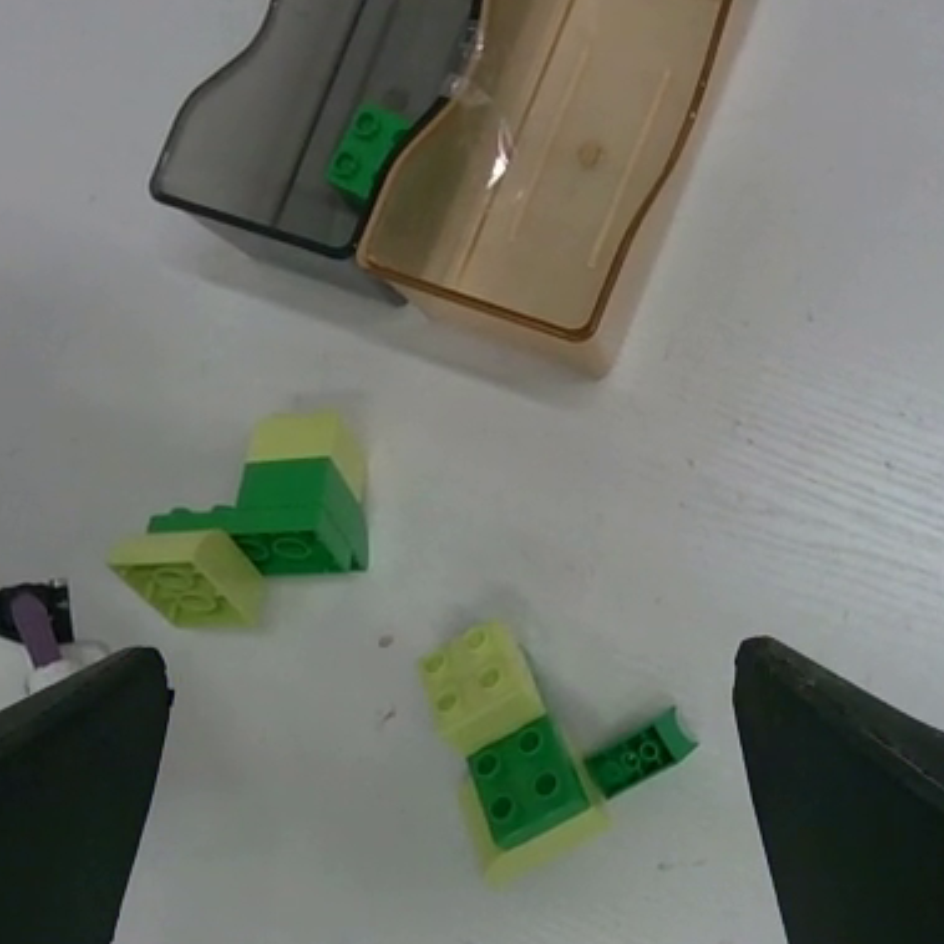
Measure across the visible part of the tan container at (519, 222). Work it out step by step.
Actual size ≈ 8.2 cm
Edge pixels: (468, 72), (690, 160)
Size in pixels = √((690 − 468)² + (160 − 72)²) = 239 px
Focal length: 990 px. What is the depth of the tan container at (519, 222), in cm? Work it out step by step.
Depth = focal length × actual size / size in pixels = 990 × 8.2 / 239 = 34.0 cm
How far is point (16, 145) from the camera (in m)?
0.418
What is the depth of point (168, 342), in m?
0.392
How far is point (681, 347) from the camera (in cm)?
34.5
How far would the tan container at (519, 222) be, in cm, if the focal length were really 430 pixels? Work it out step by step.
Depth = focal length × actual size / size in pixels = 430 × 8.2 / 239 = 14.8 cm
